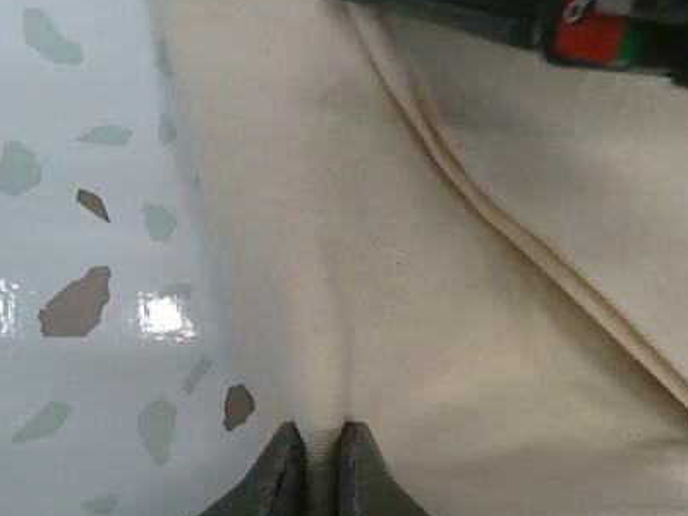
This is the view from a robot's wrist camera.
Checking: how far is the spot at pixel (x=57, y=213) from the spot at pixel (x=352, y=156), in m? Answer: 0.077 meters
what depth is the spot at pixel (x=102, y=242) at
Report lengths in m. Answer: 0.178 meters
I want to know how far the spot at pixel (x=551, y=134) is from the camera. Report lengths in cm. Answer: 18.5 centimeters
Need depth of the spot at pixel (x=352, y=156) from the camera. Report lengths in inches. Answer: 6.8 inches
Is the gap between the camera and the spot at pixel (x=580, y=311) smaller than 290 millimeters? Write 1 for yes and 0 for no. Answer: 1
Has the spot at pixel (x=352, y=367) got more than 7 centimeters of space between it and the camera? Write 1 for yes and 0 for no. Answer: 1
